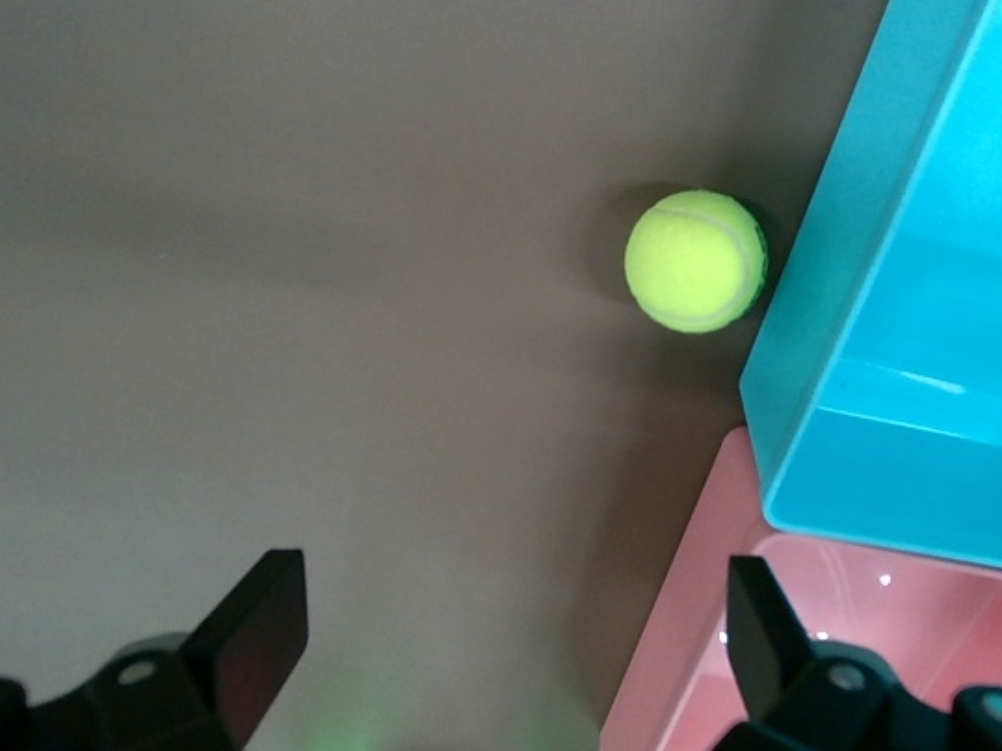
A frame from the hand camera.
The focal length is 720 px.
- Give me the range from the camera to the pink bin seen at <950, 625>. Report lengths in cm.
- 49.2 cm
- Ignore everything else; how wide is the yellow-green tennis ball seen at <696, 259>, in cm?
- 6.6 cm
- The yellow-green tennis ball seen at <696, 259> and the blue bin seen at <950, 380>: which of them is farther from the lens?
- the blue bin
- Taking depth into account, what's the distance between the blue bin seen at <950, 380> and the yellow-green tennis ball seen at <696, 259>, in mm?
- 198 mm
